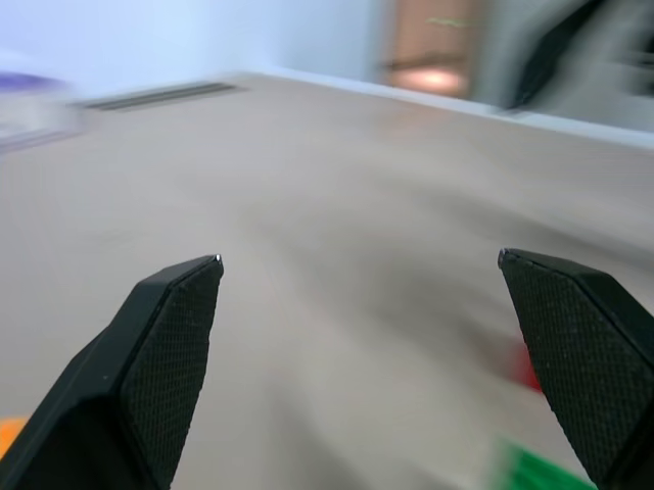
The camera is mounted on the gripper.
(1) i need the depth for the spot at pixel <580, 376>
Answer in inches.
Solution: 3
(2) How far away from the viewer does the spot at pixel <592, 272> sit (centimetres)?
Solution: 8
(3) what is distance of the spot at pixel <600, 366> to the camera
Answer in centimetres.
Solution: 7
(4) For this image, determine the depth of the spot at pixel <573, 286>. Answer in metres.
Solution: 0.07
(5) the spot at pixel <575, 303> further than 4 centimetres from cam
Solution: Yes
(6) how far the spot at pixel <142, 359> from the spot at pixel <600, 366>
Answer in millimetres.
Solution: 74
